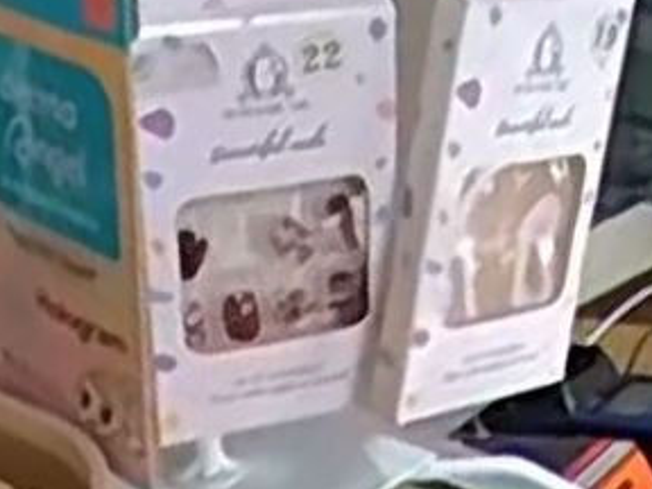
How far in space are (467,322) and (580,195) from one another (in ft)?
0.16

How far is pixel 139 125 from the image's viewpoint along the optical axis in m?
0.45

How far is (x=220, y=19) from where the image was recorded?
1.447 feet

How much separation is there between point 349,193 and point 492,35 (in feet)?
0.19

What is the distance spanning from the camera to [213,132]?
45.1cm

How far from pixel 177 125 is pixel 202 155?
1.0 centimetres

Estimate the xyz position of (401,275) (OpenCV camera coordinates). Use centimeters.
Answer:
(2.0, 0.8, 47.3)

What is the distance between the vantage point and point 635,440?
1038 millimetres

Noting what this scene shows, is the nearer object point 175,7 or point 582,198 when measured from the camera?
point 175,7

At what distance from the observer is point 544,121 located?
0.48 m

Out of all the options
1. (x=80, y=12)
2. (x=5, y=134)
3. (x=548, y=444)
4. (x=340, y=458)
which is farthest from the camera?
(x=548, y=444)

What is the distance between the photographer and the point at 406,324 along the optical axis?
47.6 cm

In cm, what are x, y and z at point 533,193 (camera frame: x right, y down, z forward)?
(5.8, -1.4, 49.3)

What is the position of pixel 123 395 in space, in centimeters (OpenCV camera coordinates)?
(-5.0, 3.7, 44.8)

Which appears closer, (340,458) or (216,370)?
(216,370)

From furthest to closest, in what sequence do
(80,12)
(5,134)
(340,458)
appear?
(340,458) > (5,134) > (80,12)

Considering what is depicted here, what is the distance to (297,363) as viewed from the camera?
1.604 feet

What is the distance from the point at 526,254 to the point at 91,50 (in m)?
0.14

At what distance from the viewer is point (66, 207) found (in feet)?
1.48

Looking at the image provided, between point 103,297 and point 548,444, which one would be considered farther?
point 548,444

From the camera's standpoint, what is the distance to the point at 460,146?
0.46 metres
